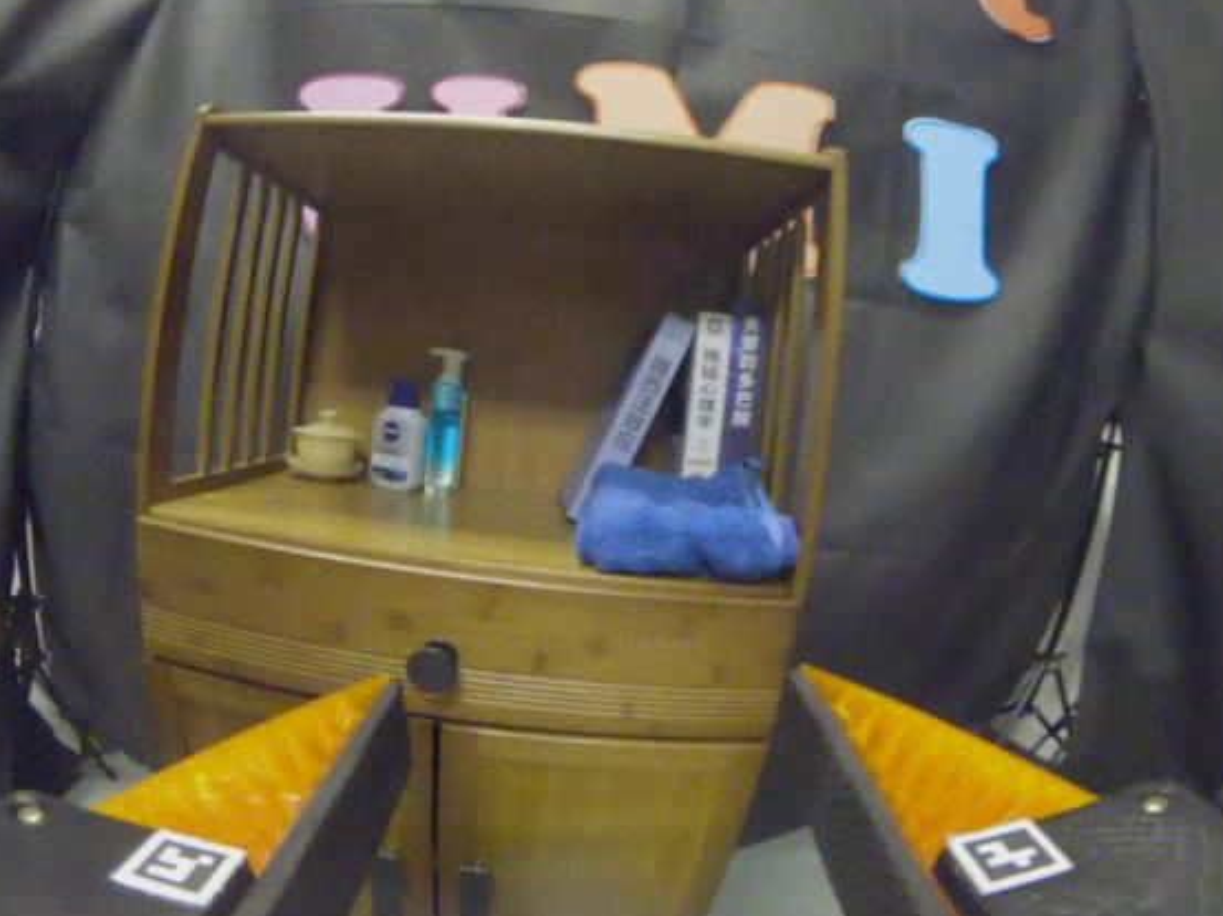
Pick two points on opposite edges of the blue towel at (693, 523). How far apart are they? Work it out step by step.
Actual size ≈ 16.7 cm
Opposite edges: (578, 523), (792, 523)
Apparent size = 792 - 578 = 214 px
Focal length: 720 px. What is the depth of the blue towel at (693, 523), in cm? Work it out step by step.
Depth = focal length · actual size / apparent size = 720 · 16.7 / 214 = 56.2 cm
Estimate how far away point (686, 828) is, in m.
0.53
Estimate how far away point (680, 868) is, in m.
0.54
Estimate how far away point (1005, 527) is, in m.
0.95
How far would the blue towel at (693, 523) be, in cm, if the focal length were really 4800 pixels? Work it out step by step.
Depth = focal length · actual size / apparent size = 4800 · 16.7 / 214 = 374.6 cm
